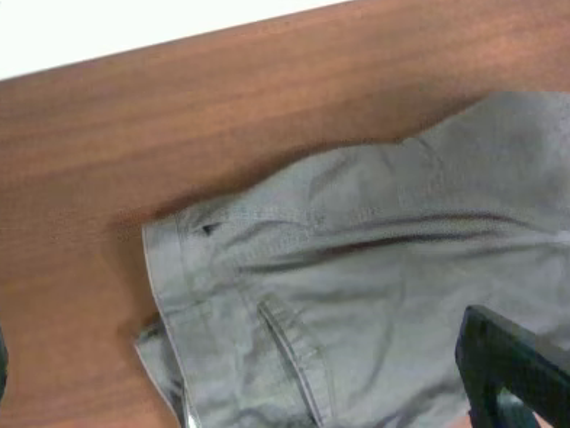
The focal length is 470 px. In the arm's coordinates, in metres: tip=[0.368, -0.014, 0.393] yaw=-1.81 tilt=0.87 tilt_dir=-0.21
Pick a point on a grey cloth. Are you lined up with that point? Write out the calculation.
Grey cloth: pixel (322, 270)
Where the gripper would land, going straight down: (249, 367)
Offset right in the picture: about 0.072 m
Offset up in the picture: about 0.090 m
Picture right, in the arm's axes = (cos(yaw), sin(yaw)) = (cos(-1.81), sin(-1.81)) = (-0.237, -0.972)
Picture up, in the arm's axes = (-sin(yaw), cos(yaw)) = (0.972, -0.237)
Move = offset right * picture right + offset up * picture up = 0.072 * (-0.237, -0.972) + 0.090 * (0.972, -0.237) = (0.070, -0.091) m
Target = tip + move = (0.368, -0.014) + (0.070, -0.091) = (0.438, -0.105) m
Length of the move = sqrt(0.070^2 + (-0.091)^2) = 0.115 m
Lined up (within 0.02 m)? 0.115 >= 0.02, so no
